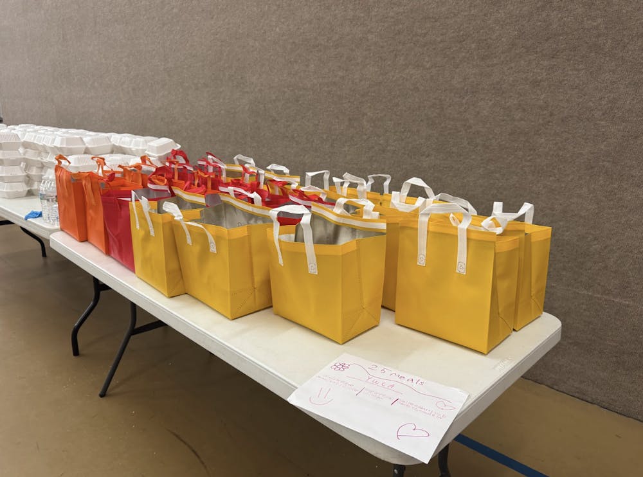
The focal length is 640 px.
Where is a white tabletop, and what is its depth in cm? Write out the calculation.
Location: (313, 351)
Endpoints: (51, 243), (510, 382)
Size in pixels = sqrt((510 - 51)^2 + (382 - 243)^2) = 480 px
Physical size: about 118.7 cm
Depth = focal length * physical size / size in pixels = 640 * 118.7 / 480 = 158.3 cm
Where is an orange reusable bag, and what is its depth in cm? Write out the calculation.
Location: (96, 203)
Endpoints: (94, 244), (104, 159)
Size in pixels = sqrt((104 - 94)^2 + (244 - 159)^2) = 86 px
Physical size: about 29.8 cm
Depth = focal length * physical size / size in pixels = 640 * 29.8 / 86 = 221.8 cm
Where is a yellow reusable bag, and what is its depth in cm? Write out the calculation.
Location: (456, 279)
Endpoints: (418, 215), (494, 346)
Size in pixels = sqrt((494 - 418)^2 + (346 - 215)^2) = 151 px
Physical size: about 36.5 cm
Depth = focal length * physical size / size in pixels = 640 * 36.5 / 151 = 154.7 cm
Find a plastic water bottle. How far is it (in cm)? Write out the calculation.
Location: (49, 199)
Endpoints: (47, 171), (52, 224)
Size in pixels = sqrt((52 - 47)^2 + (224 - 171)^2) = 53 px
Physical size: about 22.1 cm
Depth = focal length * physical size / size in pixels = 640 * 22.1 / 53 = 266.9 cm
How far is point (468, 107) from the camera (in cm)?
255.3
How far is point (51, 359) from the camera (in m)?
2.741
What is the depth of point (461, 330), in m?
1.549
